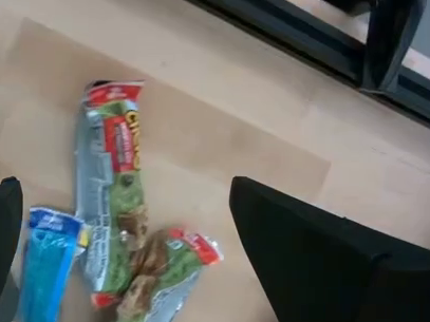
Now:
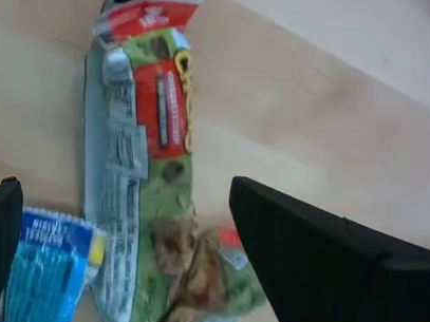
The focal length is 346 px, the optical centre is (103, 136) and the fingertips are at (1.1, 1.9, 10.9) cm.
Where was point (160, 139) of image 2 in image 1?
[119, 160]
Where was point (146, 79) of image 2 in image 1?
[109, 125]
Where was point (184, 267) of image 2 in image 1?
[139, 247]
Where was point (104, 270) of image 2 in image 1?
[88, 250]
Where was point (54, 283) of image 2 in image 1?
[55, 255]
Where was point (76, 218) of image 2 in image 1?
[71, 215]
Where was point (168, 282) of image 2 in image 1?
[129, 257]
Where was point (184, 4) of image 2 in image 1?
[133, 86]
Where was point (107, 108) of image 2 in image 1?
[89, 143]
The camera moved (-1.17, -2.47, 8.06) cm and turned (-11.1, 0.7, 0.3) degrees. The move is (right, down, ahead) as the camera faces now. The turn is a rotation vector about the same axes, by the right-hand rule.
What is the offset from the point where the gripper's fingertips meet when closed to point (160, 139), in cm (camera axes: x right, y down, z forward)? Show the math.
In image 1: (119, 160)
Lens distortion: small
With the camera's turn undone = (119, 160) rotated by (11.1, -0.7, -0.3) degrees = (115, 93)
Shift in y = 93 − 139 = -46 px
Pixels from centre = 93 − 136 = -43 px
Depth = (focal length × move down − pixels from centre × move ahead) / shift = (346 × (-2.47) − (-43) × 8.06) / (-46) = (-854.62 − (-346.58)) / (-46) = -508.04 / (-46) = 11.0 cm
Right of the camera = (x − centre x) × depth / focal length = (160 − 103) × 11.0 / 346 = 1.8 cm
Down from the camera = (y − centre y) × depth / focal length = (139 − 136) × 11.0 / 346 = 0.1 cm
Offset = (right, down, depth) − fingertips = (1.8, 0.1, 11.0) − (1.1, 1.9, 10.9) = (0.7, -1.8, 0.1) cm
Would the fingertips close on that exact spot? maybe
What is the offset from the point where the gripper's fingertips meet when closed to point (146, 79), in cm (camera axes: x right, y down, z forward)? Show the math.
In image 1: (109, 125)
Lens distortion: small
With the camera's turn undone = (109, 125) rotated by (11.1, -0.7, -0.3) degrees = (105, 57)
Shift in x = 105 − 146 = -41 px
Pixels from centre = 105 − 103 = 2 px
Depth = (focal length × move right − pixels from centre × move ahead) / shift = (346 × (-1.17) − 2 × 8.06) / (-41) = (-404.82 − 16.12) / (-41) = -420.94 / (-41) = 10.3 cm
Right of the camera = (x − centre x) × depth / focal length = (146 − 103) × 10.3 / 346 = 1.3 cm
Down from the camera = (y − centre y) × depth / focal length = (79 − 136) × 10.3 / 346 = -1.7 cm
Offset = (right, down, depth) − fingertips = (1.3, -1.7, 10.3) − (1.1, 1.9, 10.9) = (0.2, -3.6, -0.6) cm
Would the fingertips close on that exact spot? no
